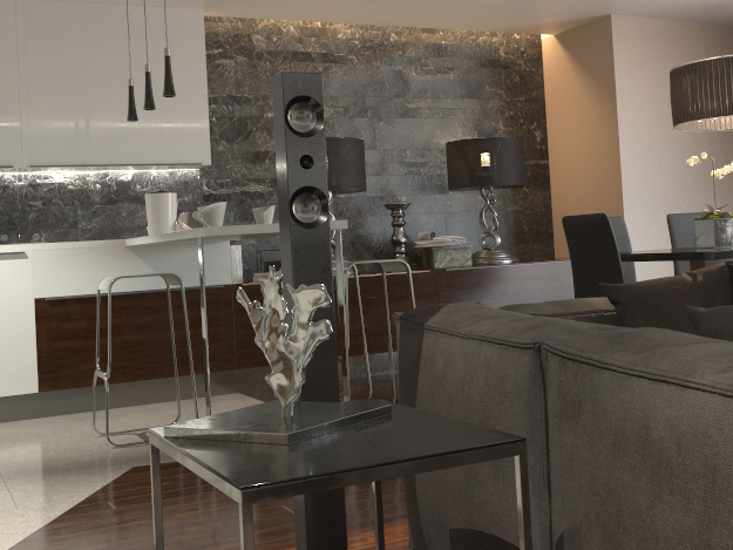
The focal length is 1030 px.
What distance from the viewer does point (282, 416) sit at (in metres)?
1.88

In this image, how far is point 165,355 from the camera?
21.2 feet

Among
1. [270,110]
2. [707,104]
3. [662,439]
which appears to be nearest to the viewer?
[662,439]

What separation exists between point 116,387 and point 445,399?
172 inches

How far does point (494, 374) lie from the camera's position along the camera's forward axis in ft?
6.92

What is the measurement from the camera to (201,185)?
726 centimetres

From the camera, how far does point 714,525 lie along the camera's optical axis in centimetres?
127

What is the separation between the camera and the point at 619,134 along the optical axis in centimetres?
747

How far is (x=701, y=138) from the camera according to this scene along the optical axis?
310 inches

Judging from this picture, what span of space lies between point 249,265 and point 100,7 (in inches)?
77.9

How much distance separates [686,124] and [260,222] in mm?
2282

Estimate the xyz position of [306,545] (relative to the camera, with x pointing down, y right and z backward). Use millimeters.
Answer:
(584, -126, -2315)

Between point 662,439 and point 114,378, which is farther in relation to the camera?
point 114,378

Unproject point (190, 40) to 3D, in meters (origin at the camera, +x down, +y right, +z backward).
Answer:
(-1.54, -1.15, -6.86)

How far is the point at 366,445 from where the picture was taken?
1.65 meters

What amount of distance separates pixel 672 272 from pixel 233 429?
6.45 m

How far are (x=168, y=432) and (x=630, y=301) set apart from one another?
1.37 m

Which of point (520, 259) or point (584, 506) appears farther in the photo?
point (520, 259)

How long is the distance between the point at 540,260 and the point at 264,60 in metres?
2.50

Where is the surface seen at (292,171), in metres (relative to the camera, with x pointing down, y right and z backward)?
(-0.23, -0.16, -2.30)

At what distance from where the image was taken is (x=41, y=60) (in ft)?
21.4

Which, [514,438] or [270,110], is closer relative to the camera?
[514,438]

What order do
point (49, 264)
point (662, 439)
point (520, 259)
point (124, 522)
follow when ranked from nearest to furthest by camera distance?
point (662, 439)
point (124, 522)
point (49, 264)
point (520, 259)
